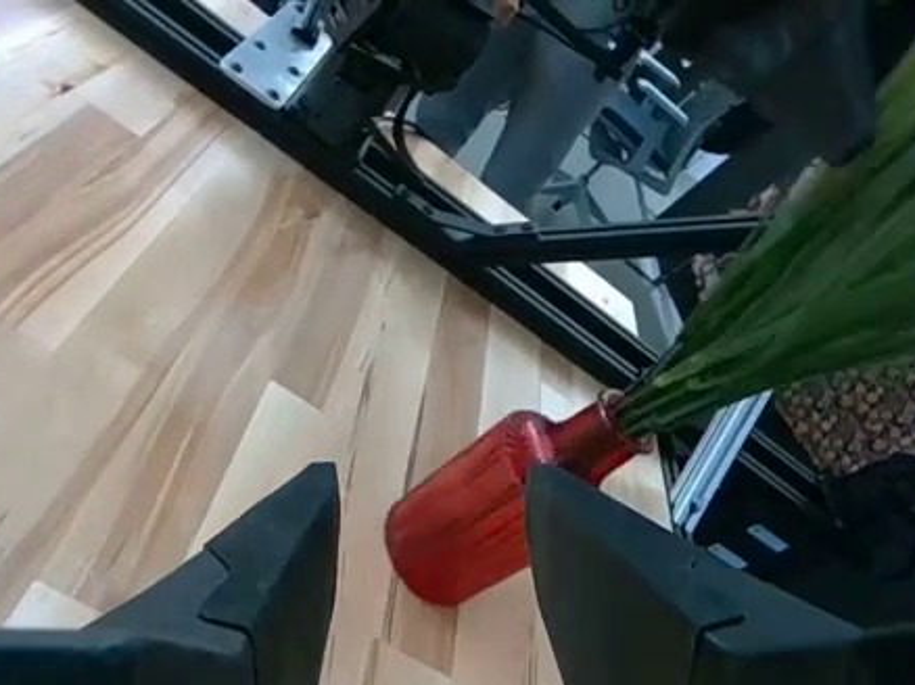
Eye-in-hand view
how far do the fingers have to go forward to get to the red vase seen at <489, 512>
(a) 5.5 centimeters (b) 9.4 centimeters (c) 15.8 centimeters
(c) 15.8 centimeters
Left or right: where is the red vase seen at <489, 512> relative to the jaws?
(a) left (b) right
(b) right
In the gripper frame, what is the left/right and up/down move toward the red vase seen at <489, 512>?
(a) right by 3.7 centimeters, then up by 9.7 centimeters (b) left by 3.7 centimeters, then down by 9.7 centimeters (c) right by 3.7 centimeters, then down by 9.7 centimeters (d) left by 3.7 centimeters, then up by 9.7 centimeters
(c) right by 3.7 centimeters, then down by 9.7 centimeters
